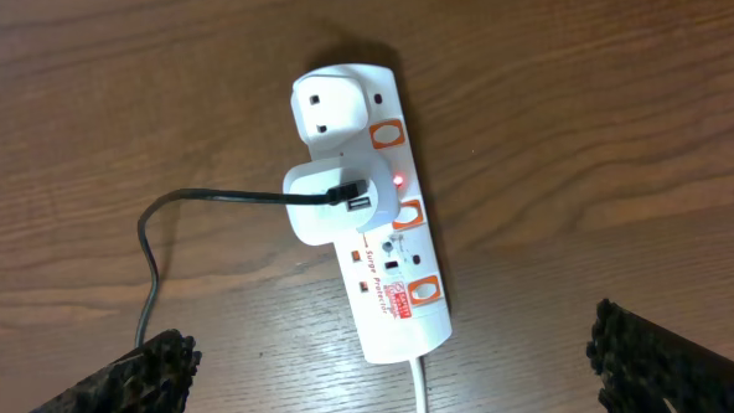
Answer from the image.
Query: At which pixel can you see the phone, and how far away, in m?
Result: I can't tell, because I don't see any phone.
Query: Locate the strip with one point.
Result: 378,247
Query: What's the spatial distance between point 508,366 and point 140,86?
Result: About 0.350 meters apart.
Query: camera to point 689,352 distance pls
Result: 0.066 meters, roughly.
